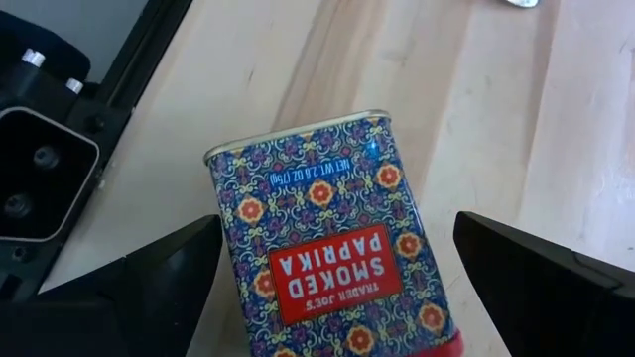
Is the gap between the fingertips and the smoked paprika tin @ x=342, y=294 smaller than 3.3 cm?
yes
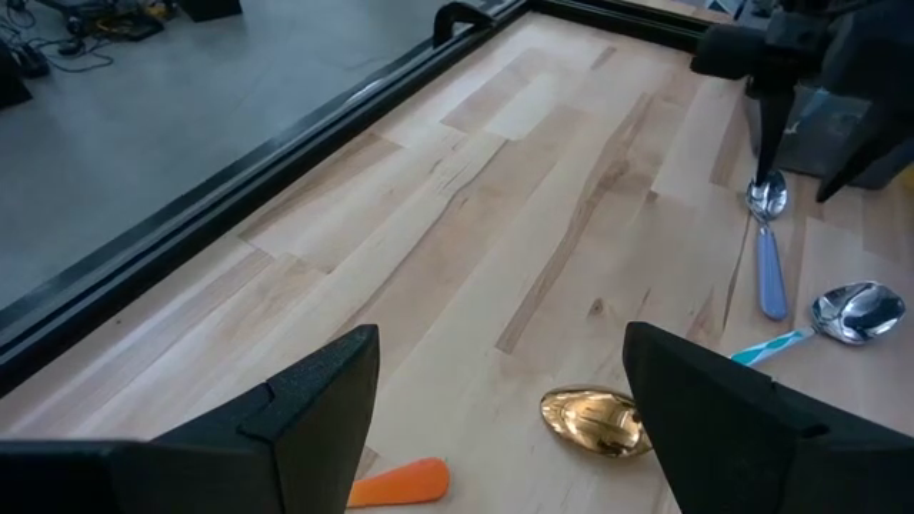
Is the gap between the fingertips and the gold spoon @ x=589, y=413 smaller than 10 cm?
no
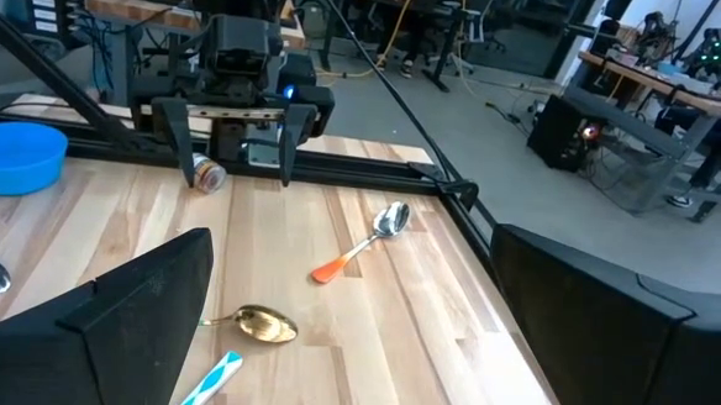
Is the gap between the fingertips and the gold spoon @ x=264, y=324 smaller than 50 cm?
yes
